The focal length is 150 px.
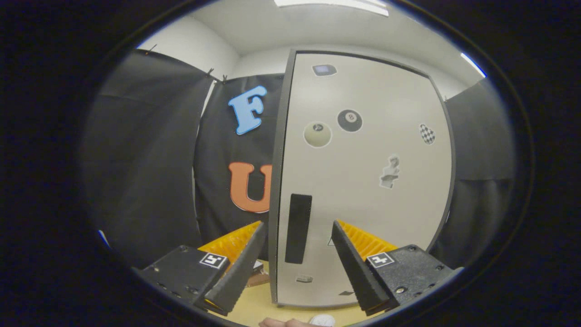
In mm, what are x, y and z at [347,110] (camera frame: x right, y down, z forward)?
(98, -119, 244)

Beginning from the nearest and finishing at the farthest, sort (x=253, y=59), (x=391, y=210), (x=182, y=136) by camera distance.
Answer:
(x=391, y=210) → (x=182, y=136) → (x=253, y=59)

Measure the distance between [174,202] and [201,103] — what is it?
800mm

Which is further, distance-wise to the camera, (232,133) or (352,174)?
(232,133)

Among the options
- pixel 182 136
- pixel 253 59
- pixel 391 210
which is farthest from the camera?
pixel 253 59

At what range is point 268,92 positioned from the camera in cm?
88.0

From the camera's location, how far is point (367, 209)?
224mm

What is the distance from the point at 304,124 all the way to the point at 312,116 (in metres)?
0.025

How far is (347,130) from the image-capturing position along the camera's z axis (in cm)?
24.2

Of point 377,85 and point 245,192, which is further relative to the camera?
point 245,192

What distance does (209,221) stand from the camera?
81.5cm

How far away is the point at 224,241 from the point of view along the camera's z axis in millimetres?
92

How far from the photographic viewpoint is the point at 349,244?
3.77 inches

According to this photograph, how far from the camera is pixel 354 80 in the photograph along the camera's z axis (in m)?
0.245

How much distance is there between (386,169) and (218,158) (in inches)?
35.69

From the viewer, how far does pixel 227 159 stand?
84.4 cm

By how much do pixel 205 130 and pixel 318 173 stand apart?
0.967 m

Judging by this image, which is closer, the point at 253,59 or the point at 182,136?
the point at 182,136

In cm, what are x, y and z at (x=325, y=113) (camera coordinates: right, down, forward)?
(5.6, -10.9, 25.0)

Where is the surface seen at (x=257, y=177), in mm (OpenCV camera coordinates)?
(-210, 78, 808)

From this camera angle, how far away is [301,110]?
10.13 inches

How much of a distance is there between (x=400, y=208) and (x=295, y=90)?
1.116ft

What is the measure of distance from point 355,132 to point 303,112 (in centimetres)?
10.4
